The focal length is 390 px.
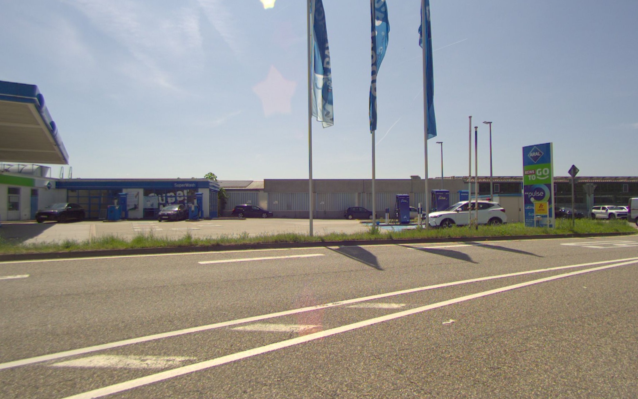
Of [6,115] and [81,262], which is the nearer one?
[81,262]

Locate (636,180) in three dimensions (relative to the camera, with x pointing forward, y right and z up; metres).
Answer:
(52.21, 41.78, 2.37)

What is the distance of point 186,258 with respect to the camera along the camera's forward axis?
784 cm

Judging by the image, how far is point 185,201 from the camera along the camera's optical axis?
3771 centimetres

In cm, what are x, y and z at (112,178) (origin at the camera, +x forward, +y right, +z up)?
(3708, -2017, 197)

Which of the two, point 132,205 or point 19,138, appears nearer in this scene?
point 19,138

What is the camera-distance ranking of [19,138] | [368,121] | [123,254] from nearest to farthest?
[123,254] < [368,121] < [19,138]

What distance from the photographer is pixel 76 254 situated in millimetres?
8103

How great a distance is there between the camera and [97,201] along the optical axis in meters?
37.1

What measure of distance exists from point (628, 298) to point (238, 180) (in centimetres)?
4670

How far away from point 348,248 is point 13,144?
25.5 metres

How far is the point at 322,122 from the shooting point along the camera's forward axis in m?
13.5

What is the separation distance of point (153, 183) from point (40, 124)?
18969 mm

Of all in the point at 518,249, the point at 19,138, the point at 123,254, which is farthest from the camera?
the point at 19,138

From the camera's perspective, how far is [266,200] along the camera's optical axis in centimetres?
4675

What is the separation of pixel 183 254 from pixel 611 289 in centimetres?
793

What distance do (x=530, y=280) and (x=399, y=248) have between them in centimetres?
385

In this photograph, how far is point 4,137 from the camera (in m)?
22.2

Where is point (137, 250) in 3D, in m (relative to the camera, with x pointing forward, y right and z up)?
(8.74, -4.17, -1.13)

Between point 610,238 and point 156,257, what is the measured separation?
15.3 m

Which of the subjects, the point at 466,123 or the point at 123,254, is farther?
the point at 466,123

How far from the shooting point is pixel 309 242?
11.0 m

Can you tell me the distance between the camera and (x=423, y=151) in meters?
14.8
